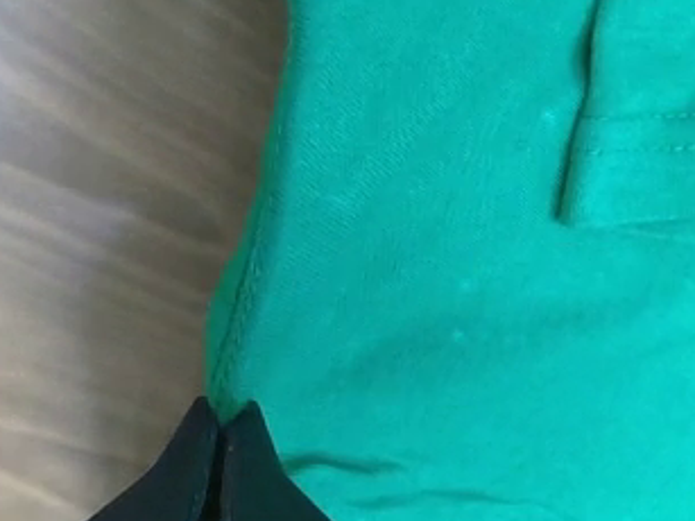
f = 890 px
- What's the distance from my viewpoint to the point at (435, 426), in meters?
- Roughly 0.211 meters from the viewpoint.
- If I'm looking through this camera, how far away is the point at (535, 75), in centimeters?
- The point at (535, 75) sits about 18.9 centimeters away.
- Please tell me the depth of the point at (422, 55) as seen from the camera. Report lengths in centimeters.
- About 18.0 centimeters.
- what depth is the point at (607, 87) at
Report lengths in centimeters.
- 19.3 centimeters, roughly.
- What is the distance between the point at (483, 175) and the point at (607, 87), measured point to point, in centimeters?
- Straight line: 3.1 centimeters.
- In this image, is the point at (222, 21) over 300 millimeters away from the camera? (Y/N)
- N.
